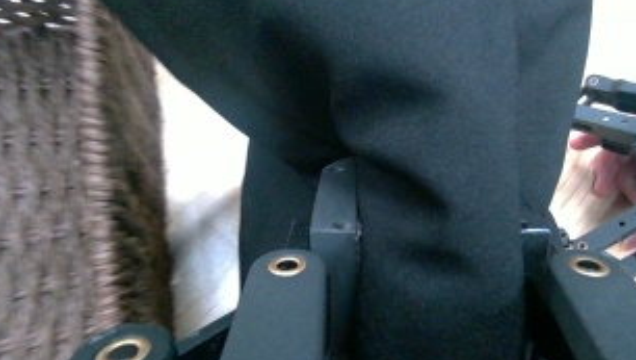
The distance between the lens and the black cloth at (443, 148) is 7 centimeters.
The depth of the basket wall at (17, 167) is 26 centimeters.
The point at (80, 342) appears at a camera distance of 23 centimeters.
